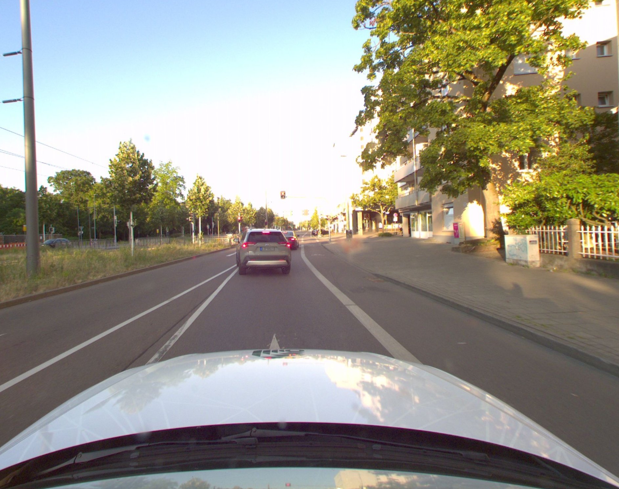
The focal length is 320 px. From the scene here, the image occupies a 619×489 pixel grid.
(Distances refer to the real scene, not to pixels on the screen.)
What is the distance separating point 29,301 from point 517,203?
13747mm

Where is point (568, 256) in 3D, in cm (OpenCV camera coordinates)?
(687, 29, 949)

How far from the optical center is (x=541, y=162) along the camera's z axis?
16983mm

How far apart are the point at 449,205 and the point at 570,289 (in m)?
16.0

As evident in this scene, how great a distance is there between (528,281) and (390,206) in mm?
49728

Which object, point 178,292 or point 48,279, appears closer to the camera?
point 178,292

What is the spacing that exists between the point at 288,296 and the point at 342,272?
4958 millimetres

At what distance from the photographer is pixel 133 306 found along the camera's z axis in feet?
21.0

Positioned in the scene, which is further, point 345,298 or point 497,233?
point 497,233

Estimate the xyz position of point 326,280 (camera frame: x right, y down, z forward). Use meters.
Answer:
(0.46, 1.10, 10.37)

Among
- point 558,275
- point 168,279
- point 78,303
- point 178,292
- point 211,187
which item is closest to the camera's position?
point 78,303

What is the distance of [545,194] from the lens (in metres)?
9.53

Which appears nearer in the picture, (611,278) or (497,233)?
(611,278)

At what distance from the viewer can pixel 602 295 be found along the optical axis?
22.0 feet

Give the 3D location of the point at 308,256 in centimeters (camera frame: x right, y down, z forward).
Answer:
(-19, 69, 1881)

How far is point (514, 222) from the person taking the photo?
11.2 m

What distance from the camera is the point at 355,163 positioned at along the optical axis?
19277mm

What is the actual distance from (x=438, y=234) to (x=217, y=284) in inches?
757

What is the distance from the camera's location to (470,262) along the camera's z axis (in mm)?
12533

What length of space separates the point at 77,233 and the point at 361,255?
2926 inches

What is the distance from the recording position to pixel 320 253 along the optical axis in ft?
69.9

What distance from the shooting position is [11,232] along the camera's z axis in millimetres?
48101

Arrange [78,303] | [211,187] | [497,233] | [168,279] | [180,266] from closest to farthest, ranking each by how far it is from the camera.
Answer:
[78,303], [168,279], [180,266], [497,233], [211,187]
